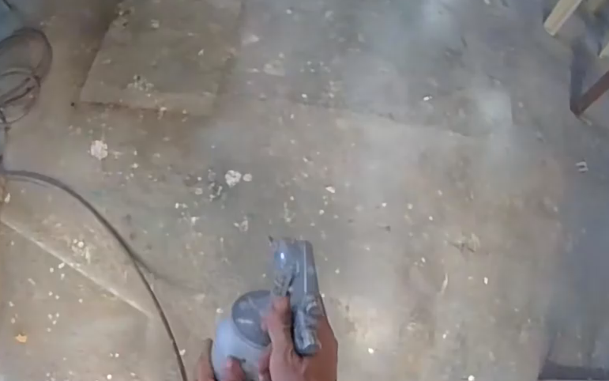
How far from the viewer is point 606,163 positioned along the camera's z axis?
4.989ft

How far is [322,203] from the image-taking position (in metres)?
1.387

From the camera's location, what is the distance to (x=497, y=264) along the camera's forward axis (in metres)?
1.394

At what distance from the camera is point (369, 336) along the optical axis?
127.2cm

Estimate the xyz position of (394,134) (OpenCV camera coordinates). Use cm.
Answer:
(28.0, -17.7, 147.5)

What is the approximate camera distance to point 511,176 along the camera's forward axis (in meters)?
1.469

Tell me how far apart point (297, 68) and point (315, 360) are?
123.1cm

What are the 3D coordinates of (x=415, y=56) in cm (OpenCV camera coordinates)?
(38.5, -45.8, 157.8)

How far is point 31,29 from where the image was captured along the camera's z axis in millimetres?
1494

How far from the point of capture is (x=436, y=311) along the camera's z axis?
1.329 metres

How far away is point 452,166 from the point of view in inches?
57.44

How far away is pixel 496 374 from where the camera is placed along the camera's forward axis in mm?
1285

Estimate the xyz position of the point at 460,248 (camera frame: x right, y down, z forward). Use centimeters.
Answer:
(46.7, 15.5, 138.8)
